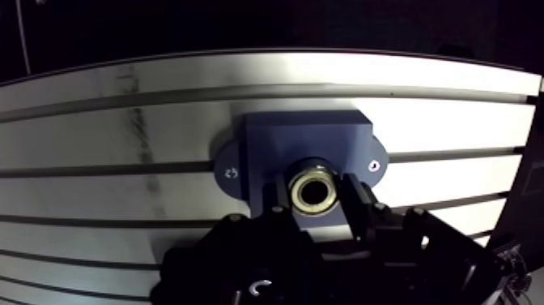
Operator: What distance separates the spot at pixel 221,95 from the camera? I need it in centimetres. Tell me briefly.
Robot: 19.2 cm from the camera.
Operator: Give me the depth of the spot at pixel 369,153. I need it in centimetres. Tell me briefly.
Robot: Maybe 20.1 cm.
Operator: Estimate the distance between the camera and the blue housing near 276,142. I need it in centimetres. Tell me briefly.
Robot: 17.6 cm, roughly.
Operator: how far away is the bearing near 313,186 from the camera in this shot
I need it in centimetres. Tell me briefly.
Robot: 18.1 cm, roughly.
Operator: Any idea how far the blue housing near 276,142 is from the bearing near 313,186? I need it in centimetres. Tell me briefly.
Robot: Close to 3.4 cm.
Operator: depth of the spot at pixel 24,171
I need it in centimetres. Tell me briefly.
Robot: I'd estimate 20.8 cm.
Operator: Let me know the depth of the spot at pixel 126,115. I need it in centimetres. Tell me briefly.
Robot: 18.9 cm or so.
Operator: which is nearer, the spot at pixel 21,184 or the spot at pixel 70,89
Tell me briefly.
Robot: The spot at pixel 70,89 sits closer.
